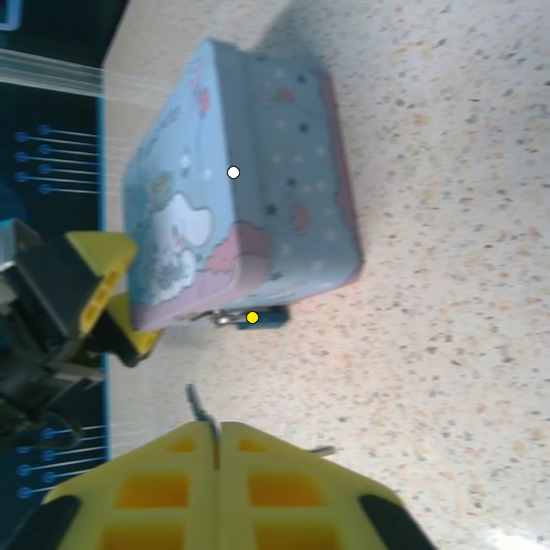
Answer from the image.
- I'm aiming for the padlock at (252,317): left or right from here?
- right
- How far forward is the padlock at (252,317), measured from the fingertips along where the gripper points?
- approx. 16.7 cm
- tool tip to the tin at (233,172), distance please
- approx. 12.9 cm
